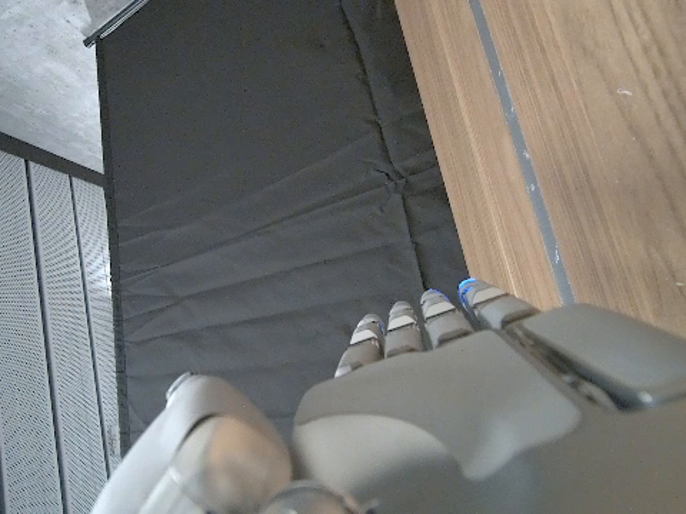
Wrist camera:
(1) How much distance separates the camera from the spot at pixel (572, 252)?
Solution: about 8.9 inches
(2) need distance the spot at pixel (219, 323) to the spot at pixel (590, 287)
Solution: about 26.9 inches
(3) Which one's further back, the spot at pixel (137, 182) or the spot at pixel (219, 323)?
Solution: the spot at pixel (137, 182)
(4) In this photo, does the spot at pixel (77, 76) lie less than 19 inches from the point the shot was taken from? Write 1 for yes and 0 for no.
Solution: 0
(5) In this image, which is closer: the spot at pixel (408, 236) or the spot at pixel (586, 253)?
Solution: the spot at pixel (586, 253)
(6) Tell me how far into the scene the spot at pixel (590, 287) sits, measured from the camera.
Solution: about 8.5 inches
(7) How far is it from the spot at pixel (572, 252) over to the spot at pixel (408, 236)?
Solution: about 15.7 inches
